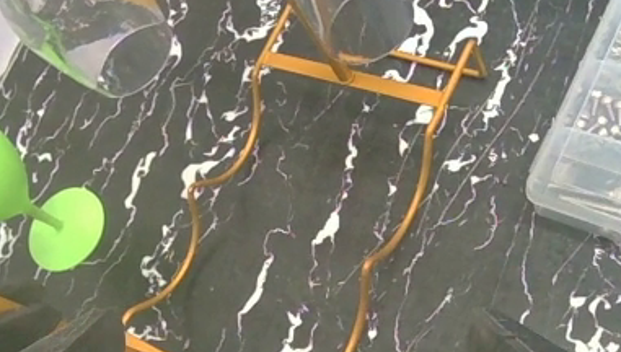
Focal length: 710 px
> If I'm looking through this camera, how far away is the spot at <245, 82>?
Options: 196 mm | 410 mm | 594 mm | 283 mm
594 mm
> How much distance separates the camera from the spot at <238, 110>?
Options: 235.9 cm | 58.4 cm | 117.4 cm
58.4 cm
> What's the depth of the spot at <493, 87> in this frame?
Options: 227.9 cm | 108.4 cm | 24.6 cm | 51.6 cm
51.6 cm
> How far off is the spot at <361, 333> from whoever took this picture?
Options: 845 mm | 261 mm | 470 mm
470 mm
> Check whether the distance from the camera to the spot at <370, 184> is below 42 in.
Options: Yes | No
Yes
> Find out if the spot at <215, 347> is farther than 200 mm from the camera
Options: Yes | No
Yes
